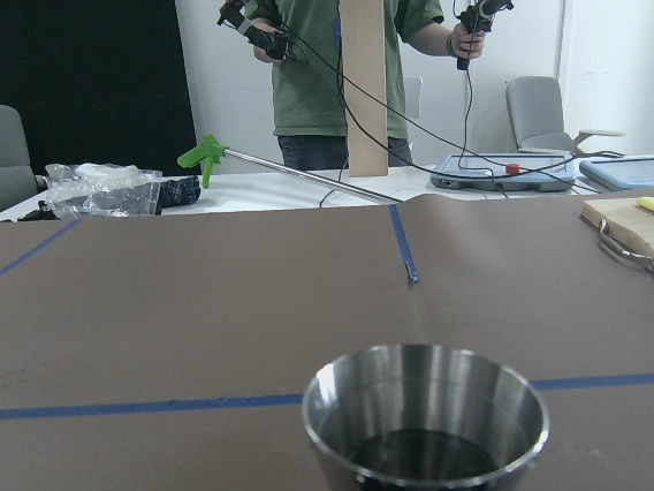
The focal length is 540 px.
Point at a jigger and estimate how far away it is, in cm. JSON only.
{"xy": [426, 435], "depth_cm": 23.3}
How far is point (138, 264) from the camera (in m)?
0.537
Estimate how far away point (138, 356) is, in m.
0.378
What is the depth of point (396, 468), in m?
0.220
